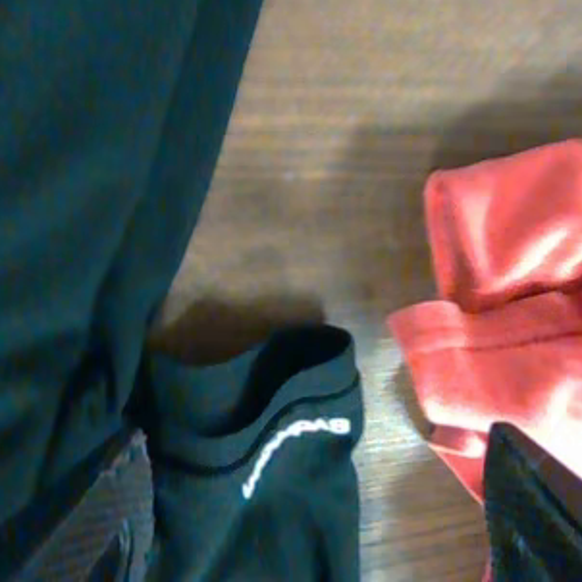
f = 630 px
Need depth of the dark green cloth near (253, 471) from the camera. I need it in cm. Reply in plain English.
Around 21.3 cm.

